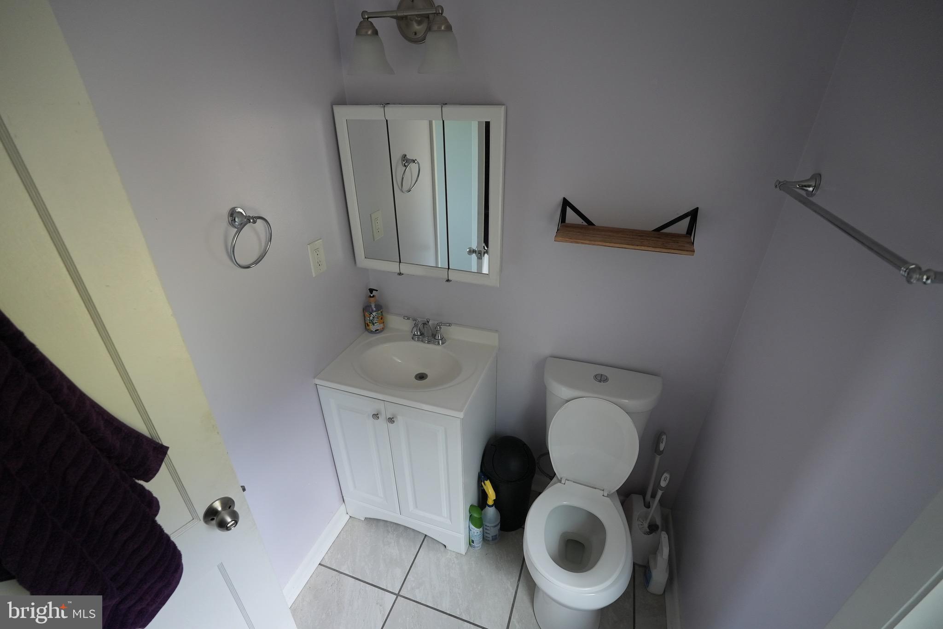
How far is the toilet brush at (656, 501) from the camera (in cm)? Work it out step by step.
Opposite edges: (666, 472), (644, 533)
Real span parallel to the image plane ≈ 27.6 cm
Span in pixels = √((666 - 644)² + (533 - 472)²) = 65 px
Focal length ≈ 420 px
Depth = focal length · real span / span in pixels = 420 · 27.6 / 65 = 178.3 cm
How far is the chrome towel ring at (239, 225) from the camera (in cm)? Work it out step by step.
Opposite edges: (241, 207), (241, 268)
Real span parallel to the image plane ≈ 17.3 cm
Span in pixels = 268 - 207 = 61 px
Depth = focal length · real span / span in pixels = 420 · 17.3 / 61 = 119.1 cm
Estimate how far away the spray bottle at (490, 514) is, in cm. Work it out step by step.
Opposite edges: (488, 479), (489, 542)
Real span parallel to the image plane ≈ 28.6 cm
Span in pixels = √((489 - 488)² + (542 - 479)²) = 63 px
Depth = focal length · real span / span in pixels = 420 · 28.6 / 63 = 190.7 cm
